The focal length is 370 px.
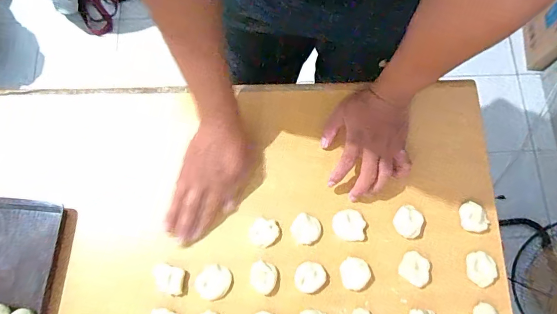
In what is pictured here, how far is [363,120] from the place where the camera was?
50.9 centimetres

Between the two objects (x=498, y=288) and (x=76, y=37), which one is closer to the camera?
(x=498, y=288)

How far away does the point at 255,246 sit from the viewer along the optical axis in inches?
19.83

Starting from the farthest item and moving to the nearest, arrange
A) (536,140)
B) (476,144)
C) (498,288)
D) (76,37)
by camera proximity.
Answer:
1. (76,37)
2. (536,140)
3. (476,144)
4. (498,288)

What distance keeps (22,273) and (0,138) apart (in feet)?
0.944

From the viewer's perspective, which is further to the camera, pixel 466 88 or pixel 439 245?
pixel 466 88

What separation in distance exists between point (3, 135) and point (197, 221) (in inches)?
16.90

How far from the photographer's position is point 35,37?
147.6 centimetres

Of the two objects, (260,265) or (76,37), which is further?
(76,37)

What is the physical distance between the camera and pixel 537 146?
4.306 ft

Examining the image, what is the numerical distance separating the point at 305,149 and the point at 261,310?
23.2 cm

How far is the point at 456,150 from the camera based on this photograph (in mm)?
537

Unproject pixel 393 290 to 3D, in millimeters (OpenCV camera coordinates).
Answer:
(153, 177, 481)

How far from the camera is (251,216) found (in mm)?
518

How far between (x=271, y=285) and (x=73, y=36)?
1417mm

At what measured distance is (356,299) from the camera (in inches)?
18.79

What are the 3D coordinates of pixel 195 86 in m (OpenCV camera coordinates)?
(-0.106, -0.090, 0.487)

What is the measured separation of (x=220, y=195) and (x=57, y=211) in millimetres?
228

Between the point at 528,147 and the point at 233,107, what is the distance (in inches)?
50.11

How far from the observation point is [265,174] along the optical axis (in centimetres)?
53.9

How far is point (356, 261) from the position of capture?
49.1 centimetres

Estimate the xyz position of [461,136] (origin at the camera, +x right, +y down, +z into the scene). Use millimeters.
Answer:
(270, -30, 544)

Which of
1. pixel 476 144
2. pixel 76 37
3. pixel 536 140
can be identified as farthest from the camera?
pixel 76 37
